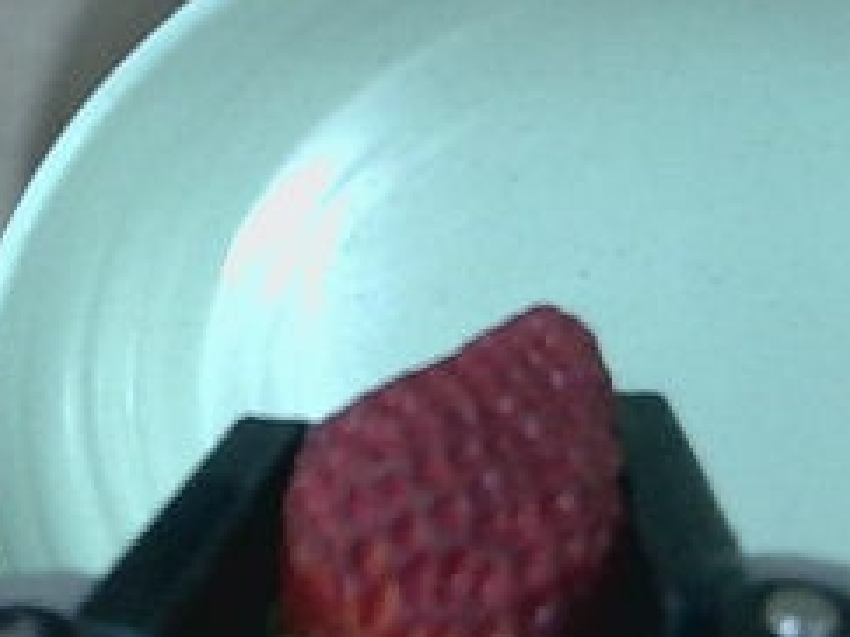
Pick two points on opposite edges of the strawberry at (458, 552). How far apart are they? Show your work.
Actual size ≈ 2.7 cm
Edges: (281, 546), (616, 558)
Size in the image = √((616 - 281)² + (558 - 546)²) = 335 px
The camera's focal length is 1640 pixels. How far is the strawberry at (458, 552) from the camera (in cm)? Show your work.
Depth = focal length × actual size / size in the image = 1640 × 2.7 / 335 = 13.2 cm
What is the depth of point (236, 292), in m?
0.233
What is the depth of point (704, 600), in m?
0.116
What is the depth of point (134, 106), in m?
0.204
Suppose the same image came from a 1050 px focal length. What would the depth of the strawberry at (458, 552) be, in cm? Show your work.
Depth = focal length × actual size / size in the image = 1050 × 2.7 / 335 = 8.5 cm
